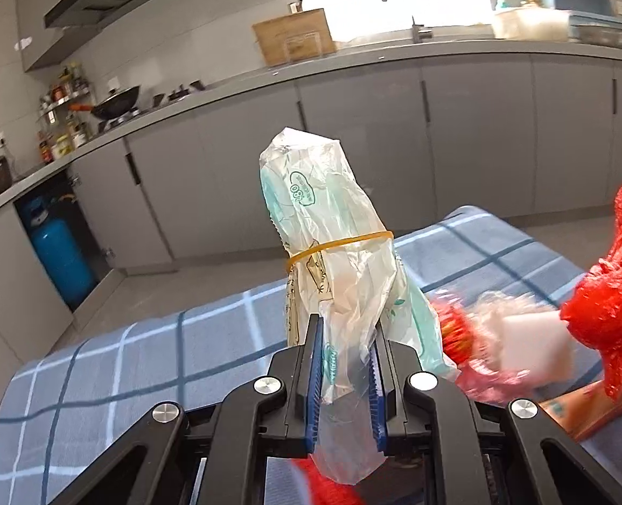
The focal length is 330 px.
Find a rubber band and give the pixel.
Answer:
(339, 244)

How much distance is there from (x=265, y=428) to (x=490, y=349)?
0.223 metres

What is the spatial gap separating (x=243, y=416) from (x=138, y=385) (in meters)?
0.382

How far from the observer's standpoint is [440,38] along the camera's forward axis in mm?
1231

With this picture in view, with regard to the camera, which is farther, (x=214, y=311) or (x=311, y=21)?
(x=311, y=21)

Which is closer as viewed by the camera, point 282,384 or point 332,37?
point 282,384

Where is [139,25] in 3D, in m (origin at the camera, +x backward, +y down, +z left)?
(-1.448, -1.326, 1.067)

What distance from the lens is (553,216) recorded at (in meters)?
1.131

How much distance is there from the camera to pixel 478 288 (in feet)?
1.194

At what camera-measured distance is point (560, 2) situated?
2.830ft

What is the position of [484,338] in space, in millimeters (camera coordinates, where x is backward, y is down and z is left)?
(-245, 74, -143)

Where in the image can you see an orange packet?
(613, 392)

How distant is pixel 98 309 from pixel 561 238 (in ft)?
7.397

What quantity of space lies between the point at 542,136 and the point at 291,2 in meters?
1.315

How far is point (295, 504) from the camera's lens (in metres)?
0.210

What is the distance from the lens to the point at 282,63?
4.604 feet

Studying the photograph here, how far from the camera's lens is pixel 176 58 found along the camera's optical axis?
1.550 meters

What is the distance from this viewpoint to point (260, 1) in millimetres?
1329

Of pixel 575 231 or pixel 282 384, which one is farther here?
pixel 575 231
